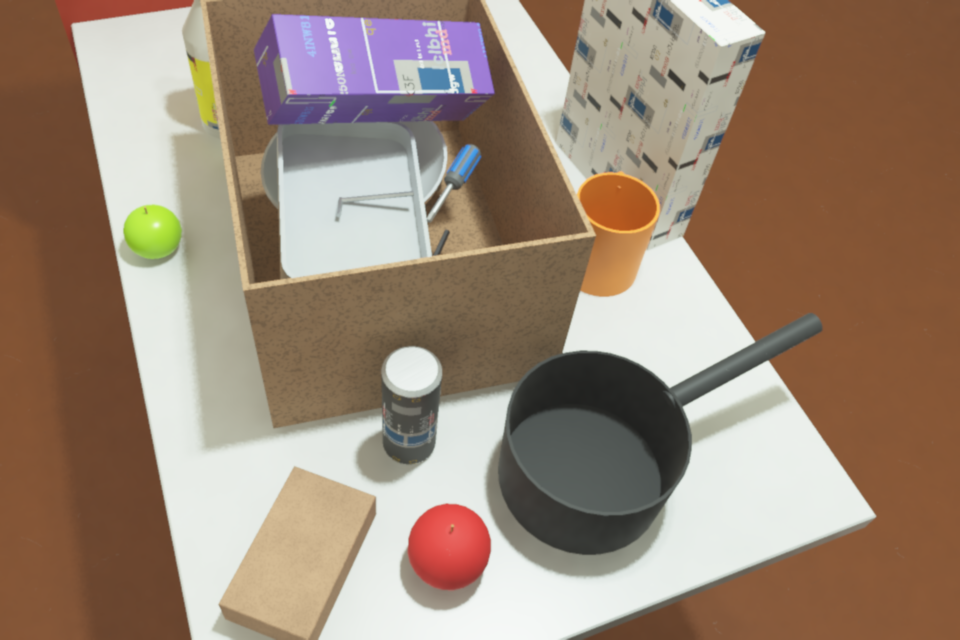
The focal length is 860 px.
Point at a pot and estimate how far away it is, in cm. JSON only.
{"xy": [608, 441], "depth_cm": 87.1}
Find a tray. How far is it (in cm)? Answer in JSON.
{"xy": [348, 172], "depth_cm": 86.8}
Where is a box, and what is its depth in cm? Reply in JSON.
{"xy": [656, 95], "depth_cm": 91.8}
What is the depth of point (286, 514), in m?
0.757
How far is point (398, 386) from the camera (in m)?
0.736
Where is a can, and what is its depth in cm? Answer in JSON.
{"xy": [410, 404], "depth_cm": 74.6}
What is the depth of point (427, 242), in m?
0.812
